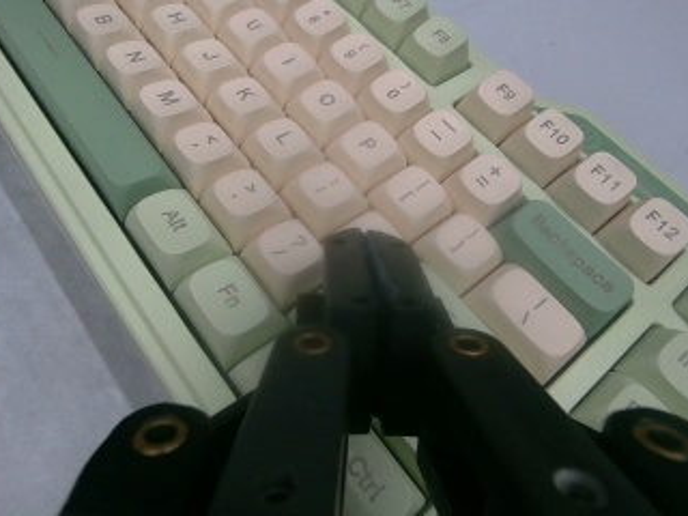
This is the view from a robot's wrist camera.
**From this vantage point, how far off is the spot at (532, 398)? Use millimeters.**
~62 millimetres

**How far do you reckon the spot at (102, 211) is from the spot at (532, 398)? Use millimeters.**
~104 millimetres

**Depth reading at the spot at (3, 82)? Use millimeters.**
~128 millimetres

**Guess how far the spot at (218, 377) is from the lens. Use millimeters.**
~101 millimetres

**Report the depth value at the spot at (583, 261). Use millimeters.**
~120 millimetres

